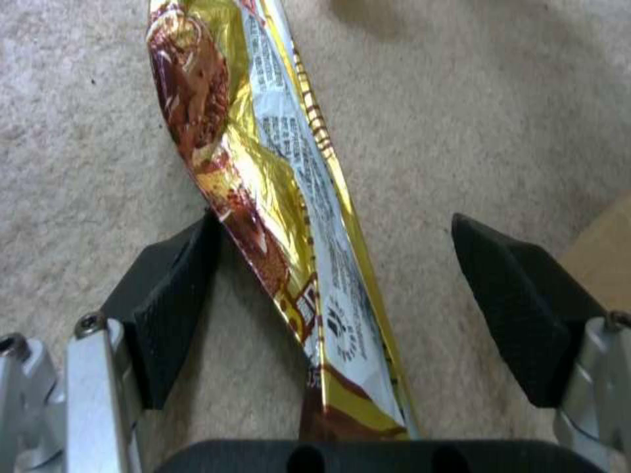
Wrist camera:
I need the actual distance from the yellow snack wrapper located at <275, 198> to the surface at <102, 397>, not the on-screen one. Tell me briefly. roughly 7.4cm
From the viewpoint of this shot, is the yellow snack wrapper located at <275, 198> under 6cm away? No
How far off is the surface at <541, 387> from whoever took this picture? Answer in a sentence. It's 8.6cm away.
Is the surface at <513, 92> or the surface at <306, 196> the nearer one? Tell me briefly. The surface at <306, 196>, I think.
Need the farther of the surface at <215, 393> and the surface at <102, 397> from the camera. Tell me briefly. Looks like the surface at <215, 393>.
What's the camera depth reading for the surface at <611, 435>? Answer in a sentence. It's 7.1cm away.
